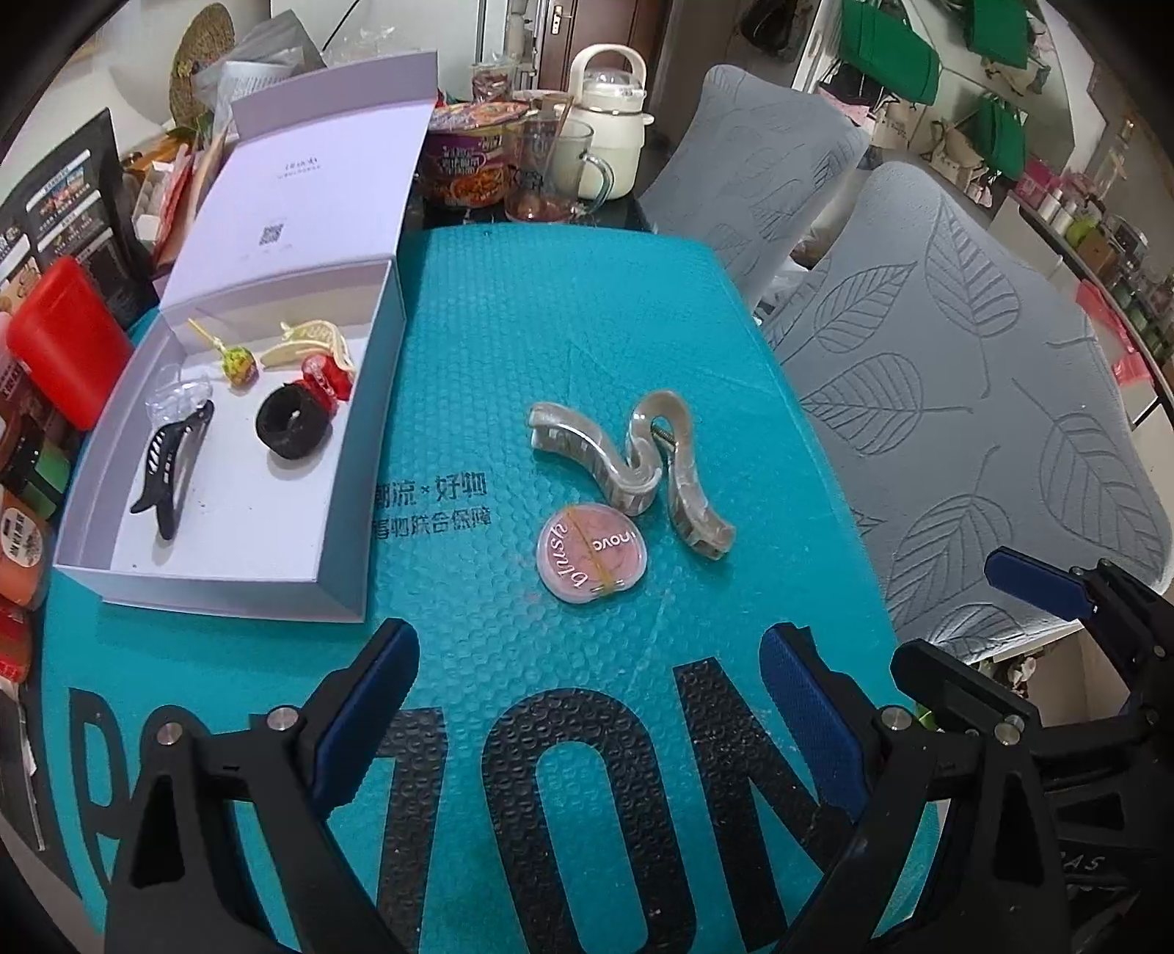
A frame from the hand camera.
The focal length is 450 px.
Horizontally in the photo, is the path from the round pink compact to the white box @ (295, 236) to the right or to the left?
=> left
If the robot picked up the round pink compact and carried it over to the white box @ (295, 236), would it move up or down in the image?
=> up
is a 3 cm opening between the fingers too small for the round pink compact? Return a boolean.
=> true
